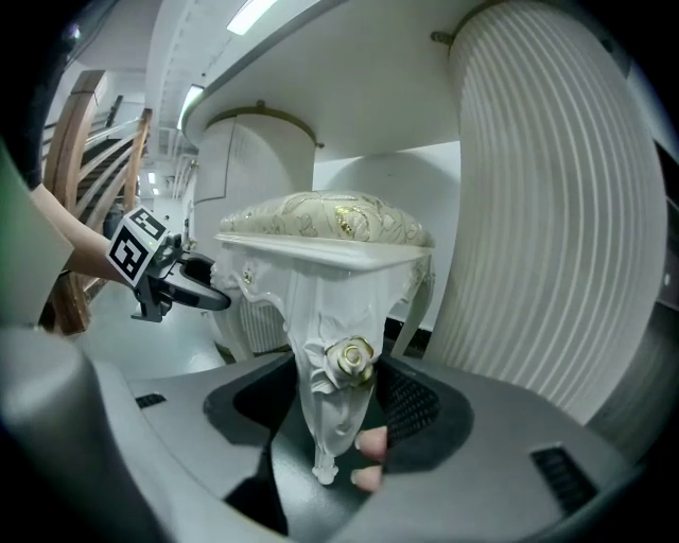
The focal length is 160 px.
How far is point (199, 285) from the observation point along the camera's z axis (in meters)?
0.171

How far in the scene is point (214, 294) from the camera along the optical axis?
179mm

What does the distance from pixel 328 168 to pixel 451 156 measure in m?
0.493

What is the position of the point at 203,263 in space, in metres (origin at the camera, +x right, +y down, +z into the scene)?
(-0.238, -0.016, 0.228)

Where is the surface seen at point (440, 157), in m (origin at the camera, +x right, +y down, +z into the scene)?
(0.319, -0.368, 0.396)

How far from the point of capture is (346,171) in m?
0.608

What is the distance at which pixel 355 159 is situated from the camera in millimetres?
572

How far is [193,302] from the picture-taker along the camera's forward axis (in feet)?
0.552

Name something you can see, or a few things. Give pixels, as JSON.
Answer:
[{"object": "tabletop", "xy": [350, 94]}]

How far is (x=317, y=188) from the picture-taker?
2.329ft

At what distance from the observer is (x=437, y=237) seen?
1.589ft

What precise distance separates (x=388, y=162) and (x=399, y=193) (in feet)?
0.405

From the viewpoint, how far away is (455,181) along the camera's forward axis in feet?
1.305
